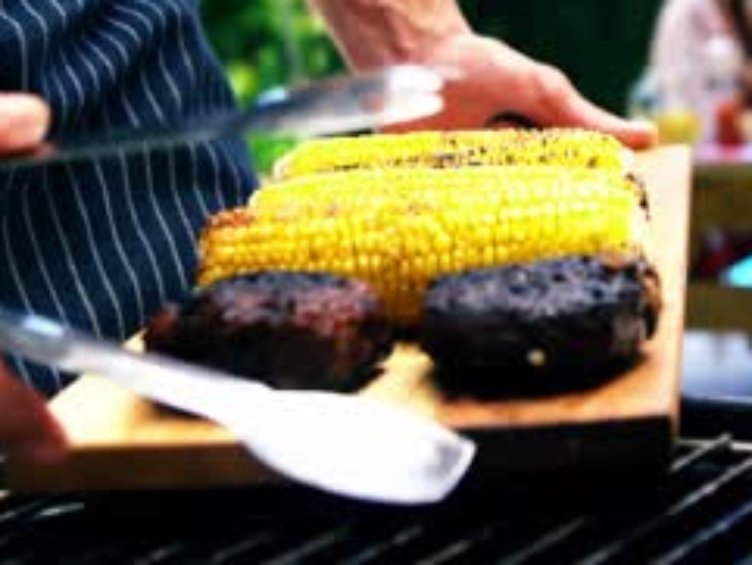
1. I'd like the distance from the camera to the wooden tray at (407, 379). Report lengths in metres. Tell me briefly.
Approximately 1.040 metres.
2. Guess the length of the grilled burger patty at (279, 329). Report lengths in metres. Tell me briefly.
Around 0.099 metres, longest side.
3. How far away from the viewer does the grilled burger patty at (279, 329) sit? Report lengths in metres. Answer in a sentence.
It's 1.000 metres away.
